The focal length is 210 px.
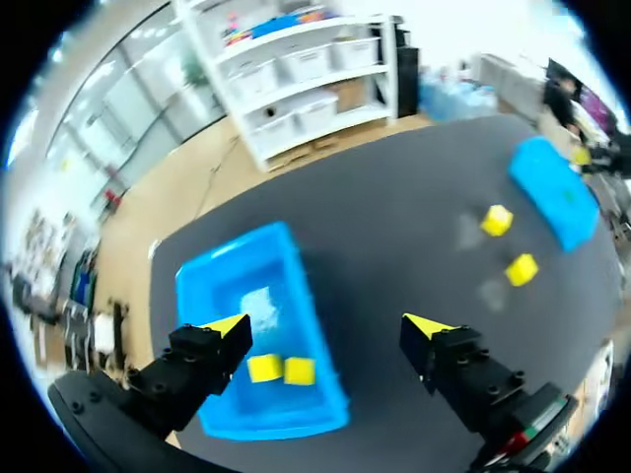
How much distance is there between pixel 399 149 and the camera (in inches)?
14.06

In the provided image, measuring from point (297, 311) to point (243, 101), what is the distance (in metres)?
1.353

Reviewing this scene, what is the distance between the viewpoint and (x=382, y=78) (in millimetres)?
1185

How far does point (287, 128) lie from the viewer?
1279 millimetres

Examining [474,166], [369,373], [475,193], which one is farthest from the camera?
[474,166]

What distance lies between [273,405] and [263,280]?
178mm

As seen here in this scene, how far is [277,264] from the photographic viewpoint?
29.0 cm

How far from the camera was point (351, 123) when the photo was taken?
1358 millimetres

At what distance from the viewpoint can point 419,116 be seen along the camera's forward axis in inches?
59.06

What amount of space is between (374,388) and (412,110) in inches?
78.36

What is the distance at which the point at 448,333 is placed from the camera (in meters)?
0.071

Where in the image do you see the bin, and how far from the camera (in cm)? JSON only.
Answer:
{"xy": [250, 287], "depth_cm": 28.2}

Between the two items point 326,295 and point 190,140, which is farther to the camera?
point 190,140

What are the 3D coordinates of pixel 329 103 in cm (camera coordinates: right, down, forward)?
(3.2, -94.0, 120.0)

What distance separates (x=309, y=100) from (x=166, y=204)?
1.638 meters

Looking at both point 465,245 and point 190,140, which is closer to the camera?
point 465,245

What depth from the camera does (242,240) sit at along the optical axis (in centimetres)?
23.8

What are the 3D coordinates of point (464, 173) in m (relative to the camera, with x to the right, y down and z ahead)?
(0.258, -0.124, 0.306)
